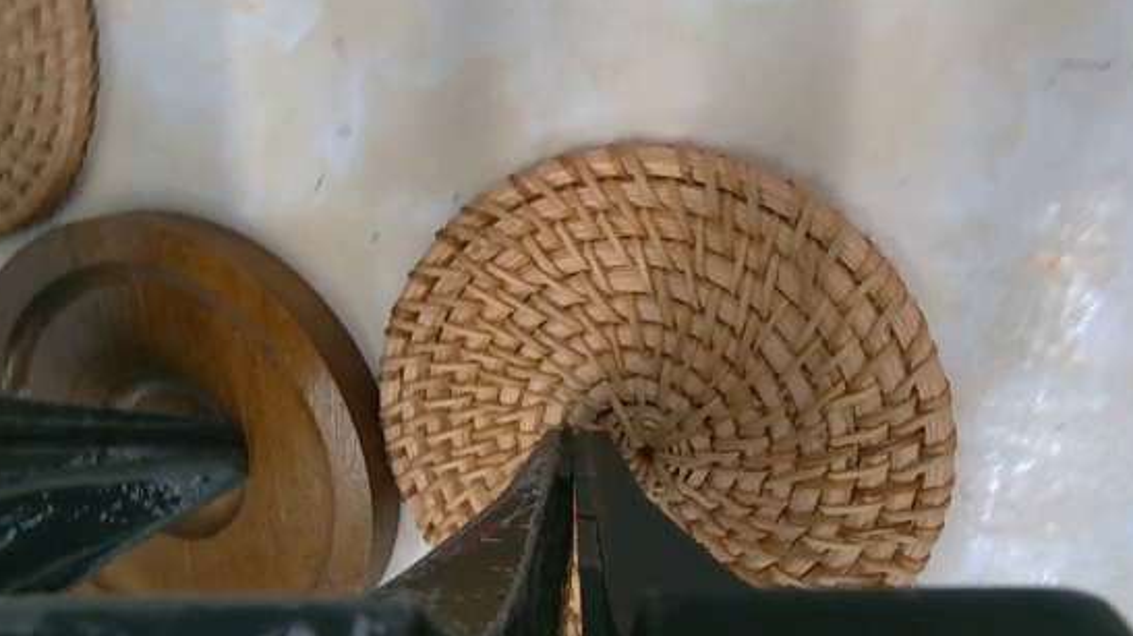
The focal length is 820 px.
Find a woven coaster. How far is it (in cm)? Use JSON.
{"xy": [663, 297], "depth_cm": 13.9}
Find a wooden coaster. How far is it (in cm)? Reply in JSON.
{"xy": [133, 311], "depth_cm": 17.1}
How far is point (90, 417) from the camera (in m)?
0.150
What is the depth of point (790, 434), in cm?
13.9
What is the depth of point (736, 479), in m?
0.144
